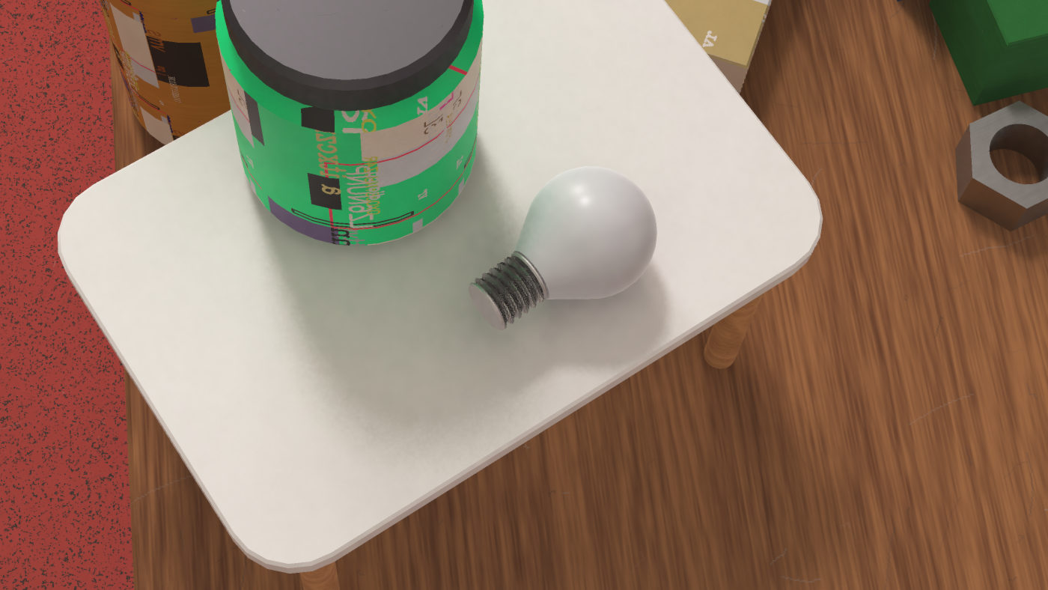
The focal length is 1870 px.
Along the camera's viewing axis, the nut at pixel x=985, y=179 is 680 millimeters out.
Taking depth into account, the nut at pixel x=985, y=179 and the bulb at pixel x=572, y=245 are 217 millimeters apart.
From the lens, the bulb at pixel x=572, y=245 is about 530 millimeters away.
